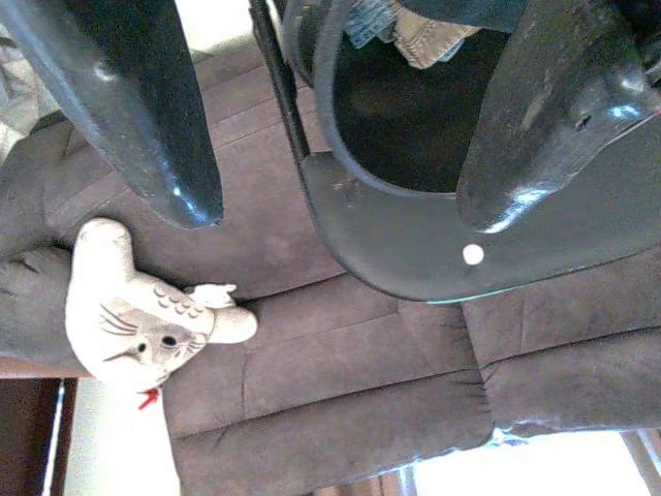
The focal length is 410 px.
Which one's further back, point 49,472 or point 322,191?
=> point 49,472
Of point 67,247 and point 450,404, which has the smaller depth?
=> point 67,247
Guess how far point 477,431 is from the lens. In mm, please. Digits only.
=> 689
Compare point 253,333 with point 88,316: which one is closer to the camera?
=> point 88,316
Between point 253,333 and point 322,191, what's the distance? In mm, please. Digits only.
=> 514
